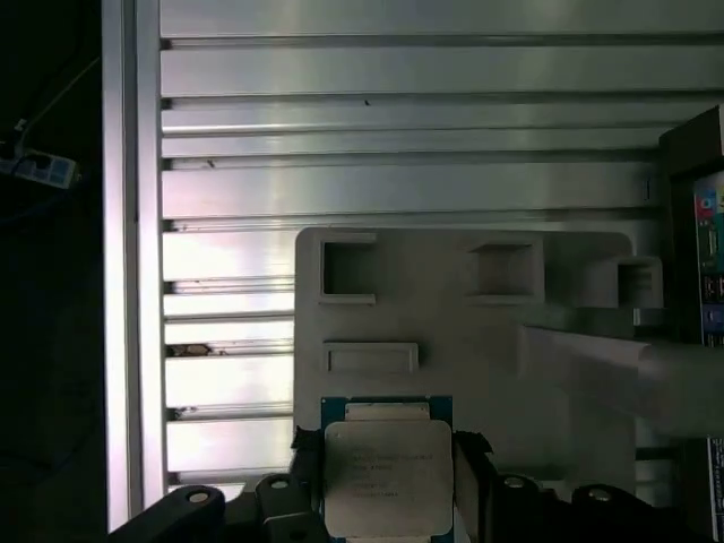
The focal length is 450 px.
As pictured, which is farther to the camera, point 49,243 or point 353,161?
point 49,243

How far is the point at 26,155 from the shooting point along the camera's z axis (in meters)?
1.07

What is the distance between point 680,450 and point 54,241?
1.26m

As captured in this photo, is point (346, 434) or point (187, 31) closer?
point (346, 434)

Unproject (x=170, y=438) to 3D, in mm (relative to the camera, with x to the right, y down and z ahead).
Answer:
(-119, 100, 279)

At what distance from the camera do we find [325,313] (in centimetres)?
27.9

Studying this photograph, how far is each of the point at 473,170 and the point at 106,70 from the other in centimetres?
24.6

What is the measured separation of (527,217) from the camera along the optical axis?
0.29 meters

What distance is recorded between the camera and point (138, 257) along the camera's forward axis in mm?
284

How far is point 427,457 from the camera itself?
0.15 m

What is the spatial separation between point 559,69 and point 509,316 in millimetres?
170

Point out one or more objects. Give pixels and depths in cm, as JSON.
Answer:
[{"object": "grey tray", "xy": [453, 328], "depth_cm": 28.2}]

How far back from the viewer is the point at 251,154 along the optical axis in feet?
0.95

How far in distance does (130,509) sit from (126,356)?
0.09 metres

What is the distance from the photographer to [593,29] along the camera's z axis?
0.987 feet

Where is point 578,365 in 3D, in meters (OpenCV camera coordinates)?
(0.104, 0.042, 0.211)

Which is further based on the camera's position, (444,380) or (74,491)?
(74,491)

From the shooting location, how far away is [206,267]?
0.28 metres
